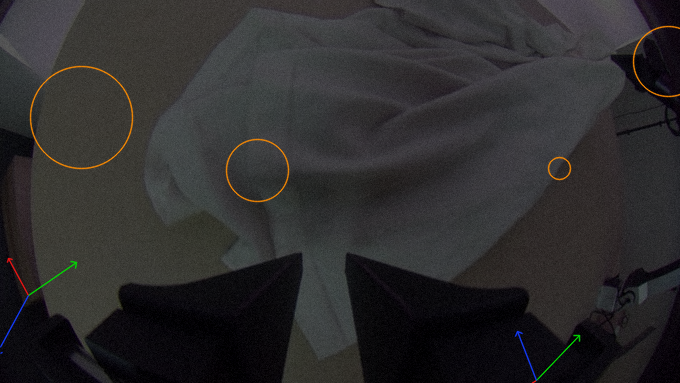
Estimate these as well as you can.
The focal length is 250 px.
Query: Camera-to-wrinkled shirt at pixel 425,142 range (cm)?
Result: 14.2 cm.
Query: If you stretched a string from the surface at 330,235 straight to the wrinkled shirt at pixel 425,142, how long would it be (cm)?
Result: 8.2 cm.
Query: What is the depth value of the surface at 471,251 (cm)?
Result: 15.4 cm.
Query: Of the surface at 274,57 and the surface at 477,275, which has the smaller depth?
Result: The surface at 274,57.
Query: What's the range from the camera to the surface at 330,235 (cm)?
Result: 14.1 cm.
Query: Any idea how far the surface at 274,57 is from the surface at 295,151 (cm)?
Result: 6.3 cm.
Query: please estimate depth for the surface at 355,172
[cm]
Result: 13.2 cm.
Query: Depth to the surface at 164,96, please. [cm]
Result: 13.7 cm.
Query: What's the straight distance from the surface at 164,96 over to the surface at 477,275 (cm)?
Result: 27.7 cm.
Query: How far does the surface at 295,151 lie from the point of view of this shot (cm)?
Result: 12.6 cm.
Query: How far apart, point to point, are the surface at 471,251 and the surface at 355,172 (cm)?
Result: 10.9 cm.
